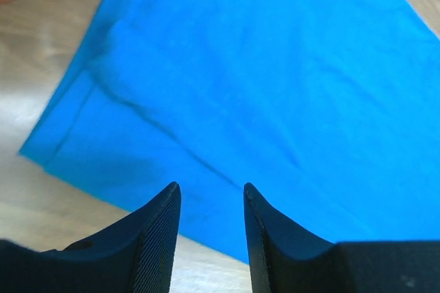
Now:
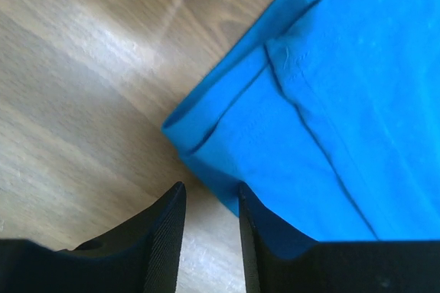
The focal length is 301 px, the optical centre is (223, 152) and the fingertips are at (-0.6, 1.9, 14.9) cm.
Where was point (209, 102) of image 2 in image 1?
[54, 120]
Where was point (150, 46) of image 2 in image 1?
out of view
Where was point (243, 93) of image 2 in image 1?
[83, 107]
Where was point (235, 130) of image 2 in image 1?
[83, 137]
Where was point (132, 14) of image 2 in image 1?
out of view
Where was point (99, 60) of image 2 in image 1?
out of view
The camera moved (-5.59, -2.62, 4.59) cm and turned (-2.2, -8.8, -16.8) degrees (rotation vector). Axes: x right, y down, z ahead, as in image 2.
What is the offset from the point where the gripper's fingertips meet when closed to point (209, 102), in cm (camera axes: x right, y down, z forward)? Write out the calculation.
In image 1: (54, 120)
Lens distortion: small
With the camera's turn undone = (54, 120) rotated by (2.2, 8.8, 16.8) degrees = (125, 73)
Parallax in x = 125 - 209 = -84 px
Pixels from centre = 125 - 223 = -98 px
Depth = (focal length * move right - pixels from centre * move ahead) / parallax = (301 * (-5.59) - (-98) * 4.59) / (-84) = (-1682.59 - (-449.82)) / (-84) = -1232.77 / (-84) = 14.7 cm
Right of the camera = (x - centre x) * depth / focal length = (209 - 223) * 14.7 / 301 = -0.7 cm
Down from the camera = (y - centre y) * depth / focal length = (102 - 152) * 14.7 / 301 = -2.4 cm
From the fingertips = (right, down, depth) - fingertips = (-0.7, -2.4, 14.7) - (-0.6, 1.9, 14.9) = (-0.1, -4.3, -0.2) cm
Would closing now pinch that exact spot? no
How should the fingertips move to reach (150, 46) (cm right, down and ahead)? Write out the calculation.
In image 1: out of view, so can't triangulate
Depth by eye ~ 13.8 cm
Right of the camera = (x - centre x) * depth / focal length = (150 - 223) * 13.8 / 301 = -3.3 cm
Down from the camera = (y - centre y) * depth / focal length = (46 - 152) * 13.8 / 301 = -4.9 cm
From the fingertips = (right, down, depth) - fingertips = (-3.3, -4.9, 13.8) - (-0.6, 1.9, 14.9) = (-2.7, -6.8, -1.1) cm
Would closing now pinch that exact spot? no
